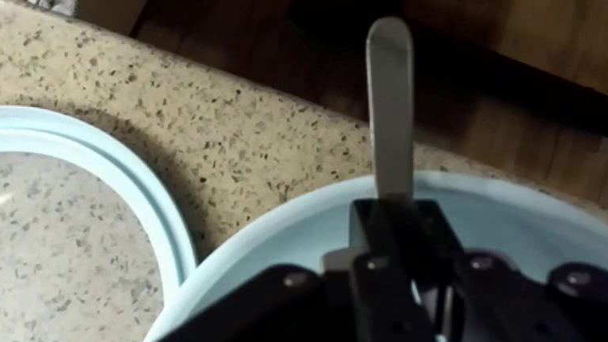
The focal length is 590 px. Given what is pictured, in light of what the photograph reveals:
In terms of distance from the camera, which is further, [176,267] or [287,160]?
[287,160]

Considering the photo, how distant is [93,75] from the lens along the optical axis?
291mm

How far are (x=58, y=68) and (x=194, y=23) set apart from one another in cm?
93.8

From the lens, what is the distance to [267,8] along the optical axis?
1193mm

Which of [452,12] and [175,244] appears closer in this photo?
[175,244]

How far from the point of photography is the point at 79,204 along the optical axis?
264mm

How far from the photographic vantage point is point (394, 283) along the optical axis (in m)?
0.121

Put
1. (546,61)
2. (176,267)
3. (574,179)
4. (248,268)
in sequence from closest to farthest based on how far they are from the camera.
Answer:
1. (248,268)
2. (176,267)
3. (574,179)
4. (546,61)

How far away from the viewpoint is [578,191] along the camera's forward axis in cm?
108.1

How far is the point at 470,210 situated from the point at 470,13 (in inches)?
43.09

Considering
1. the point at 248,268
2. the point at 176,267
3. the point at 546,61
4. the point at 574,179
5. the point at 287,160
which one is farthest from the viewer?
the point at 546,61

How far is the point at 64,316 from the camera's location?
0.816 feet

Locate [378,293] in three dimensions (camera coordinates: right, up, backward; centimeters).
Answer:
(1.4, -2.4, -11.4)

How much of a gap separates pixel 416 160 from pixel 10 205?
0.186 metres

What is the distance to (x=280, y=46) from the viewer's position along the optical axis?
117.3 centimetres

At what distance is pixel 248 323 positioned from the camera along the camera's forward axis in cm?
10.5

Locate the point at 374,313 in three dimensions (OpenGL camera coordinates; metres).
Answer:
(0.012, -0.025, -0.102)

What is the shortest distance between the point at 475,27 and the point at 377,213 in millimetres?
1124

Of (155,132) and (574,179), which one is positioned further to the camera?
(574,179)

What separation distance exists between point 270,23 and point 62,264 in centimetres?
98.9

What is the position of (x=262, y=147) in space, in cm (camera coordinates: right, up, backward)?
(-2.0, 1.1, -27.5)

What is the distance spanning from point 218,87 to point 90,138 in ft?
0.211

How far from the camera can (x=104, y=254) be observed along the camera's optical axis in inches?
10.11
